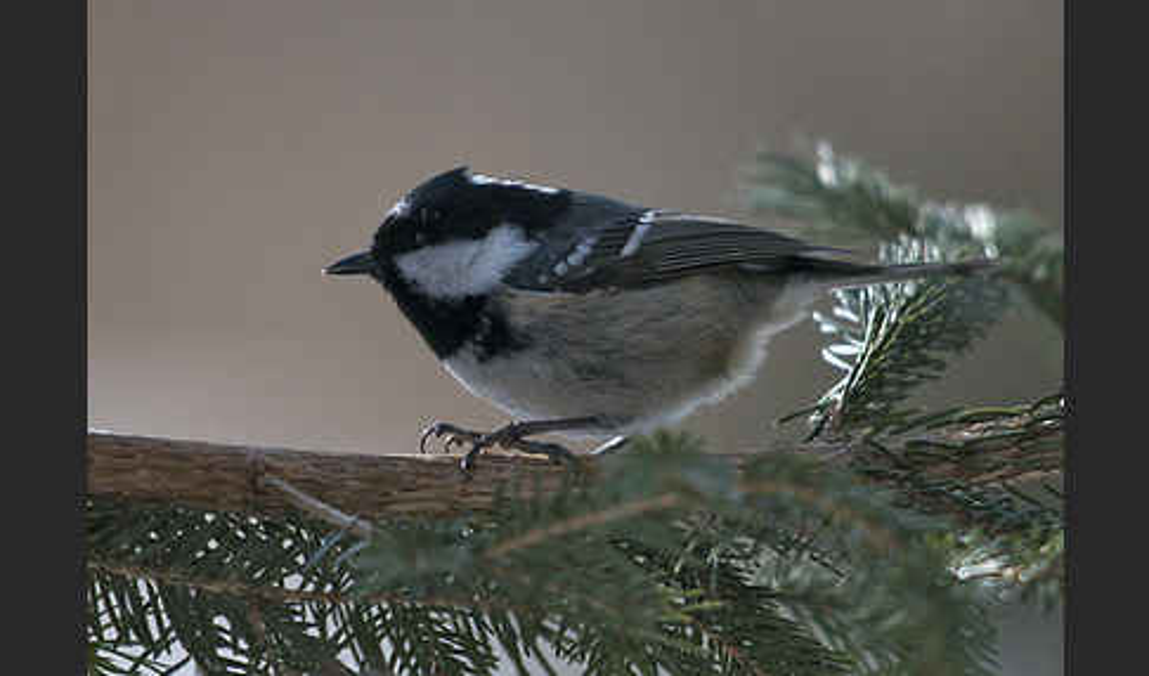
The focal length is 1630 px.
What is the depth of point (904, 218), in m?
0.293
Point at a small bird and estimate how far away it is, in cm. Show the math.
Pixel: (594, 301)
Opposite edges: (329, 273), (987, 263)
Apparent size = sqrt((987 - 329)**2 + (273 - 263)**2) = 658 px
Actual size ~ 11.6 cm
Depth = focal length * actual size / apparent size = 1630 * 11.6 / 658 = 28.7 cm
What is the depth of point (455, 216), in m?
0.288
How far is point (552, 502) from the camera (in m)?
0.183
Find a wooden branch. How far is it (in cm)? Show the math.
Pixel: (443, 478)
Opposite edges: (88, 478), (1060, 464)
Apparent size = sqrt((1060 - 88)**2 + (478 - 464)**2) = 972 px
Actual size ~ 13.4 cm
Depth = focal length * actual size / apparent size = 1630 * 13.4 / 972 = 22.5 cm
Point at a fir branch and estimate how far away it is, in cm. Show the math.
Pixel: (906, 213)
Opposite edges: (750, 169), (1062, 265)
Apparent size = sqrt((1062 - 750)**2 + (265 - 169)**2) = 326 px
Actual size ~ 5.8 cm
Depth = focal length * actual size / apparent size = 1630 * 5.8 / 326 = 29.0 cm
